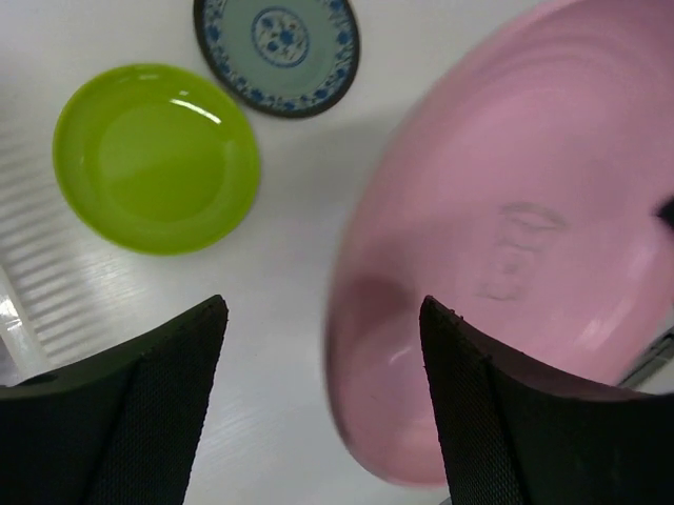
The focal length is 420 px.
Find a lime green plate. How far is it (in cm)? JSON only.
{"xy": [158, 160], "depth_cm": 33.4}
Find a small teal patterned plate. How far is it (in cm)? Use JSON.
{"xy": [286, 55], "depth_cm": 37.5}
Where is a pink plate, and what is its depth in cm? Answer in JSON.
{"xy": [513, 197], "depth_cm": 15.6}
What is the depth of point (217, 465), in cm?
36.5
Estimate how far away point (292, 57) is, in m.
0.377
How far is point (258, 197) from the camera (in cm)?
37.1
